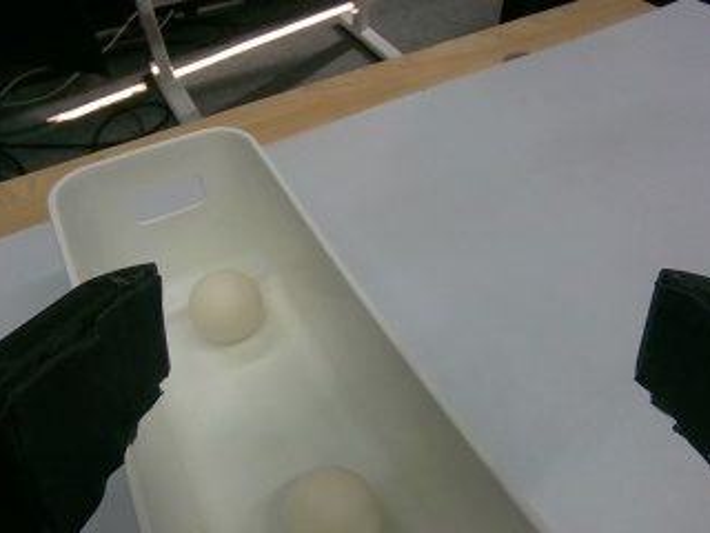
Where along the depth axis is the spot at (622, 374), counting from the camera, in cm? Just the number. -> 26.3
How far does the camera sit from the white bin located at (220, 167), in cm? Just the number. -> 26.4
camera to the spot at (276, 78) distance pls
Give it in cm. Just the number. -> 170.1
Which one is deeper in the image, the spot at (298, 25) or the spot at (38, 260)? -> spot at (298, 25)
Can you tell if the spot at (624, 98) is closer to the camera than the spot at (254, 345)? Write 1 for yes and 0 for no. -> 0
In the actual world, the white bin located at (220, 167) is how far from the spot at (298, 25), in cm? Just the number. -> 190.2
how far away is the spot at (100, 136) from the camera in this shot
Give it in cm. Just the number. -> 150.1
